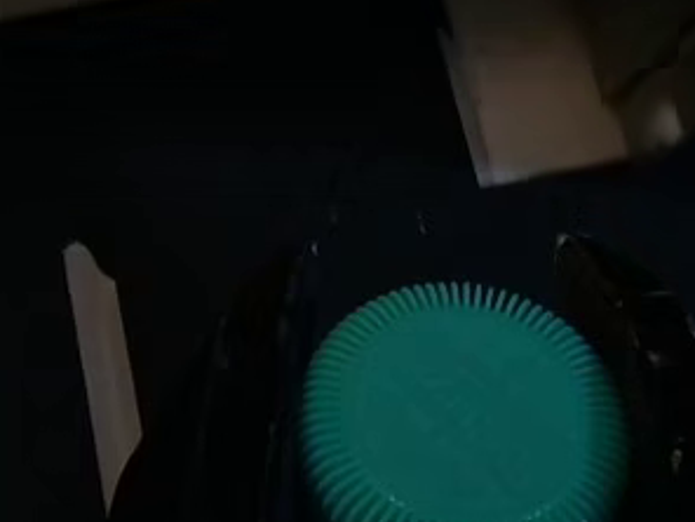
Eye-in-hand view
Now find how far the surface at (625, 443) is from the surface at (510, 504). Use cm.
1.3 cm
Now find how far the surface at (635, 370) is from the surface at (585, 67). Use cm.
67.8 cm
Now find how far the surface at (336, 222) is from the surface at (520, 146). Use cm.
14.9 cm
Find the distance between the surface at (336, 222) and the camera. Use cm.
67.8 cm
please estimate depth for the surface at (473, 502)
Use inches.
3.0 in
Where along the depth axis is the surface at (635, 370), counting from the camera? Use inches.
3.3 in
